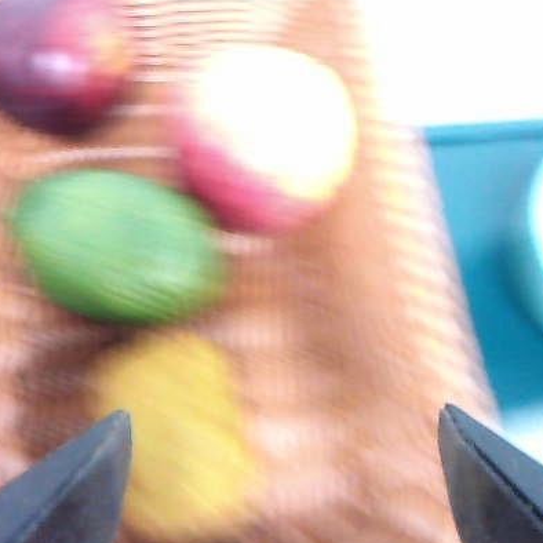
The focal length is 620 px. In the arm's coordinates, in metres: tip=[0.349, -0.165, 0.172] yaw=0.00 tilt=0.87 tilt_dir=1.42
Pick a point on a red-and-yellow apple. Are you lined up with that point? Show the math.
Red-and-yellow apple: at (270, 135)
Where the gripper would land, going straight down: (240, 504)
Error right in the picture ~ 0.003 m
Error up in the picture ~ 0.125 m
Picture right, in the arm's axes = (cos(yaw), sin(yaw)) = (cos(0.00), sin(0.00)) = (1.000, 0.000)
Picture up, in the arm's axes = (-sin(yaw), cos(yaw)) = (0.000, 1.000)
Move = error right * picture right + error up * picture up = 0.003 * (1.000, 0.000) + 0.125 * (0.000, 1.000) = (0.003, 0.125) m
Goal = tip + move = (0.349, -0.165) + (0.003, 0.125) = (0.352, -0.040) m
Length of the move = sqrt(0.003**2 + 0.125**2) = 0.125 m
Lined up (within 0.02 m)? 0.125 >= 0.02, so no
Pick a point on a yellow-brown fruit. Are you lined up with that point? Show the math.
Yellow-brown fruit: at (174, 445)
Where the gripper would land, going straight down: (240, 504)
Error right in the picture ~ -0.024 m
Error up in the picture ~ 0.017 m
Picture right, in the arm's axes = (cos(yaw), sin(yaw)) = (cos(0.00), sin(0.00)) = (1.000, 0.000)
Picture up, in the arm's axes = (-sin(yaw), cos(yaw)) = (0.000, 1.000)
Move = error right * picture right + error up * picture up = -0.024 * (1.000, 0.000) + 0.017 * (0.000, 1.000) = (-0.024, 0.017) m
Goal = tip + move = (0.349, -0.165) + (-0.024, 0.017) = (0.325, -0.148) m
Length of the move = sqrt((-0.024)**2 + 0.017**2) = 0.029 m
Lined up (within 0.02 m)? 0.029 >= 0.02, so no
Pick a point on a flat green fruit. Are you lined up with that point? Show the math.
Flat green fruit: at (119, 246)
Where the gripper would land, going straight down: (240, 504)
Error right in the picture ~ -0.049 m
Error up in the picture ~ 0.084 m
Picture right, in the arm's axes = (cos(yaw), sin(yaw)) = (cos(0.00), sin(0.00)) = (1.000, 0.000)
Picture up, in the arm's axes = (-sin(yaw), cos(yaw)) = (0.000, 1.000)
Move = error right * picture right + error up * picture up = -0.049 * (1.000, 0.000) + 0.084 * (0.000, 1.000) = (-0.049, 0.084) m
Goal = tip + move = (0.349, -0.165) + (-0.049, 0.084) = (0.300, -0.081) m
Length of the move = sqrt((-0.049)**2 + 0.084**2) = 0.097 m
Lined up (within 0.02 m)? 0.097 >= 0.02, so no
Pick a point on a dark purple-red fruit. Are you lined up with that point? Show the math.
Dark purple-red fruit: at (50, 55)
Where the gripper would land, going straight down: (240, 504)
Error right in the picture ~ -0.082 m
Error up in the picture ~ 0.157 m
Picture right, in the arm's axes = (cos(yaw), sin(yaw)) = (cos(0.00), sin(0.00)) = (1.000, 0.000)
Picture up, in the arm's axes = (-sin(yaw), cos(yaw)) = (0.000, 1.000)
Move = error right * picture right + error up * picture up = -0.082 * (1.000, 0.000) + 0.157 * (0.000, 1.000) = (-0.082, 0.157) m
Goal = tip + move = (0.349, -0.165) + (-0.082, 0.157) = (0.267, -0.008) m
Length of the move = sqrt((-0.082)**2 + 0.157**2) = 0.177 m
Lined up (within 0.02 m)? 0.177 >= 0.02, so no
